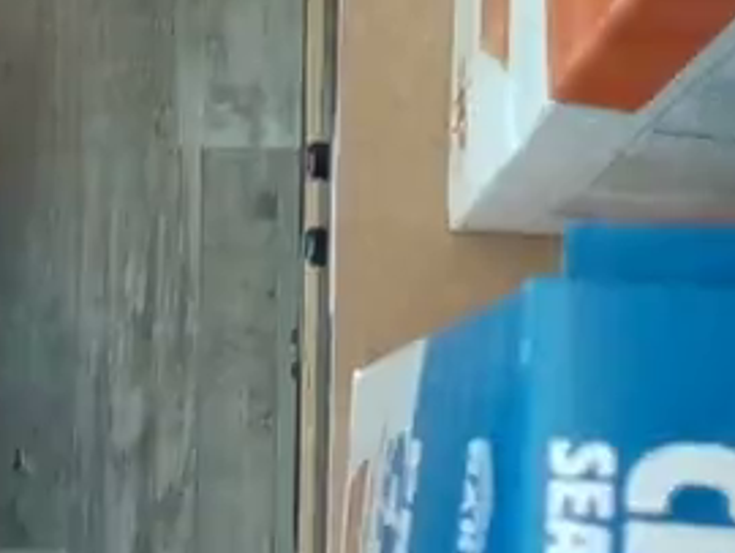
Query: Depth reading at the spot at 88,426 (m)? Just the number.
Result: 1.032
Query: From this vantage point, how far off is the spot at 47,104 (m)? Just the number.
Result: 1.050
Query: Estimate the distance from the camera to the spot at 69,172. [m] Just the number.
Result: 1.046
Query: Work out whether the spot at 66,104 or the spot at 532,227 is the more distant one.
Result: spot at 66,104
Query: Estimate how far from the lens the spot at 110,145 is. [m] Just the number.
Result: 1.049
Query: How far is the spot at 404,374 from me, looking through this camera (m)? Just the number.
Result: 0.220
